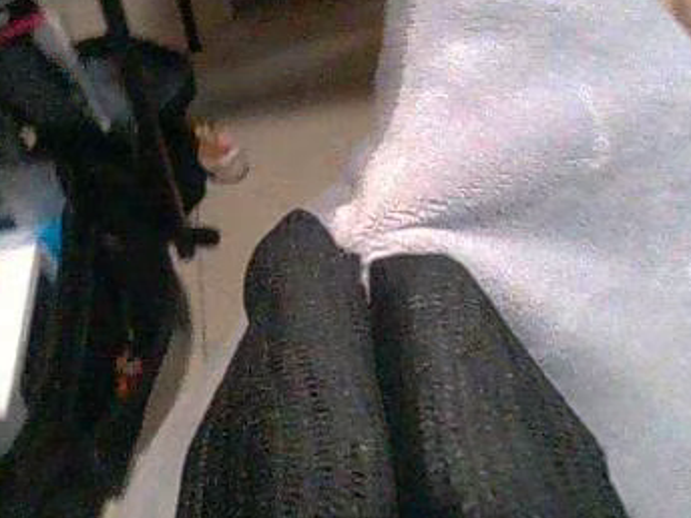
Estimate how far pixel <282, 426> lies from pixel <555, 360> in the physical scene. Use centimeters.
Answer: It's about 5.2 cm.
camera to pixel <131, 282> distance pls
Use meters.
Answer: Its depth is about 1.012 m.
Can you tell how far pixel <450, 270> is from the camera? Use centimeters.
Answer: Maybe 8.4 cm.
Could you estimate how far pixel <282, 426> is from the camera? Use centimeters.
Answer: Close to 6.3 cm.
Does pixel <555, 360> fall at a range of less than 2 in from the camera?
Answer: No
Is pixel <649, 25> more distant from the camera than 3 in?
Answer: Yes
